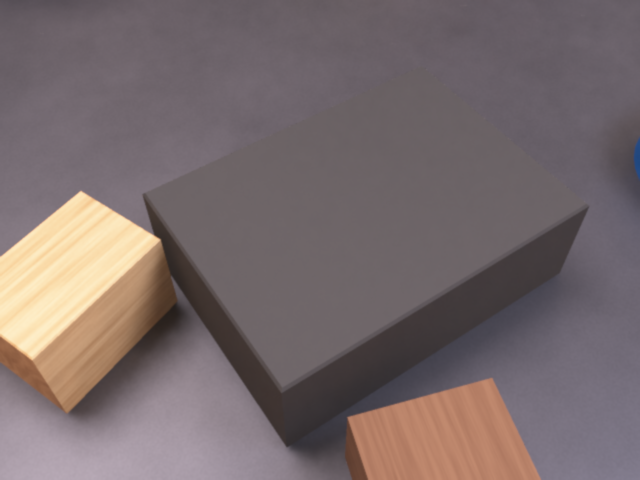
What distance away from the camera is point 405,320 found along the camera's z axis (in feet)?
0.635

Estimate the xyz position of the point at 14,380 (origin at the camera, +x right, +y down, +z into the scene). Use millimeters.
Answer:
(-93, 43, 220)

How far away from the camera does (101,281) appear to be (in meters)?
0.202

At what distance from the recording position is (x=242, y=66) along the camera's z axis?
0.313 metres

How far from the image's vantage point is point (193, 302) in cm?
23.0

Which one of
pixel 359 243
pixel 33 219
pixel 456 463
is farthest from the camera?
pixel 33 219

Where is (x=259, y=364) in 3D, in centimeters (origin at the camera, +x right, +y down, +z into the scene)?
(-1.6, 3.2, 18.6)

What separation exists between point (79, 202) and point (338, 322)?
90 millimetres

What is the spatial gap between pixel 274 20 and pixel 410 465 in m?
0.226

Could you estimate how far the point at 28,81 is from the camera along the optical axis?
307 millimetres

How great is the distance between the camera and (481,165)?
0.226 meters

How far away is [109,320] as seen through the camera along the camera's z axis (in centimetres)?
20.9

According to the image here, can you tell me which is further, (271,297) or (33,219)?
(33,219)

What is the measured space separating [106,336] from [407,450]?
0.093 meters

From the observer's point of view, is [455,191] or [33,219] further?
[33,219]

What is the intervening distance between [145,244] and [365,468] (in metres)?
0.089

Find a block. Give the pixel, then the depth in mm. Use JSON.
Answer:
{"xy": [79, 298], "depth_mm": 199}

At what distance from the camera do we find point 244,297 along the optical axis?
0.641 ft
